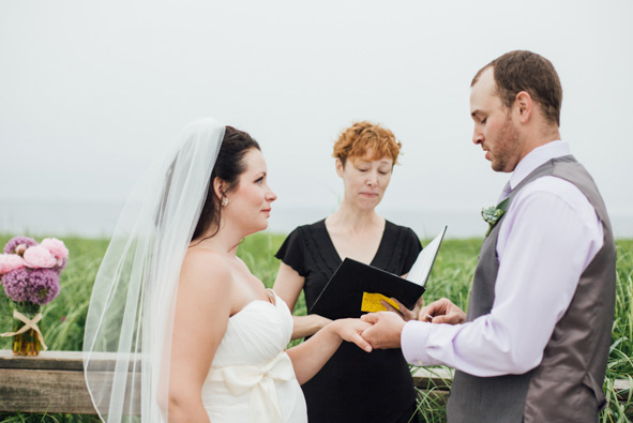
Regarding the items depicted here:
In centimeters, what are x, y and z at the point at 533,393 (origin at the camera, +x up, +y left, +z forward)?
(-58, -69, 189)

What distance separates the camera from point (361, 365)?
3.23 metres

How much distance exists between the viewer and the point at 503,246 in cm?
198

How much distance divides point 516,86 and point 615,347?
7.40 ft

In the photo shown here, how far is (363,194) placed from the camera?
3.49m

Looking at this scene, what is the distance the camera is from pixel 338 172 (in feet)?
12.0

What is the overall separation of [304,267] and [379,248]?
455mm

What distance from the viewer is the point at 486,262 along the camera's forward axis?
205 centimetres

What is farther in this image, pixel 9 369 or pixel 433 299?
pixel 433 299

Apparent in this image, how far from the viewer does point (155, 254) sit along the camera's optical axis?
2319 mm

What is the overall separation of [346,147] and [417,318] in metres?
1.11

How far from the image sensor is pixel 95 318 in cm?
237

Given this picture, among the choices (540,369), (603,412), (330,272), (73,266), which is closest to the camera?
(540,369)

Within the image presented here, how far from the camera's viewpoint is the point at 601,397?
6.27 feet

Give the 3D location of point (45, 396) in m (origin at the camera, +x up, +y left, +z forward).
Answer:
(-1.07, 1.57, 3.43)

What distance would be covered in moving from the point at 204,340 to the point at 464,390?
3.06 ft

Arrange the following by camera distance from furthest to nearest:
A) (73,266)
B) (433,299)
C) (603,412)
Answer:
(73,266), (433,299), (603,412)

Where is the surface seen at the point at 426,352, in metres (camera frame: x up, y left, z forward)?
(-0.51, -0.40, 2.14)

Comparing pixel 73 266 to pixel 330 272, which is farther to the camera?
pixel 73 266

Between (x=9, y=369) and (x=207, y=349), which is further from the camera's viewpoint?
(x=9, y=369)

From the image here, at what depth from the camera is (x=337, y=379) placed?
3225 mm

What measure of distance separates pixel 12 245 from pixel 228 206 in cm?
183

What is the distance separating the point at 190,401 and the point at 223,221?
75 centimetres
